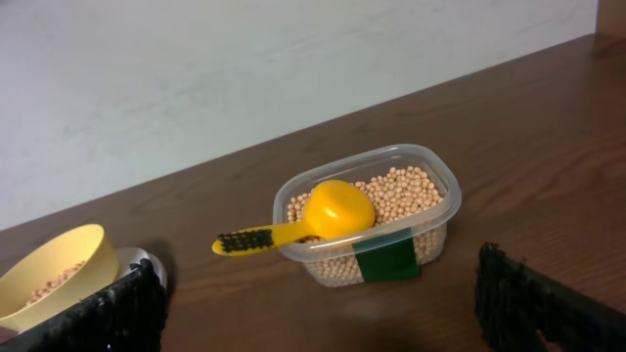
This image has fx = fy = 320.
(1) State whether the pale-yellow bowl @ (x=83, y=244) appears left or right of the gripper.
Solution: left
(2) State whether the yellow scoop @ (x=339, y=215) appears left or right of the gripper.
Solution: right
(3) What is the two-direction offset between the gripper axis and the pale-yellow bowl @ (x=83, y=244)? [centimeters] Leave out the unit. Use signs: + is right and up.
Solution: (-26.7, -15.8)
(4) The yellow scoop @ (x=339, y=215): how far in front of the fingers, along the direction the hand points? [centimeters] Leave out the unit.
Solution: 15.8
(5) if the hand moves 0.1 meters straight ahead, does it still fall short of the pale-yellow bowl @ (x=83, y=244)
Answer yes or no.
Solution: yes
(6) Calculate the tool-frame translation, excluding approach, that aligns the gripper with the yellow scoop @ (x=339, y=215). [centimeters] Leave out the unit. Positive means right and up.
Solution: (2.4, -7.2)
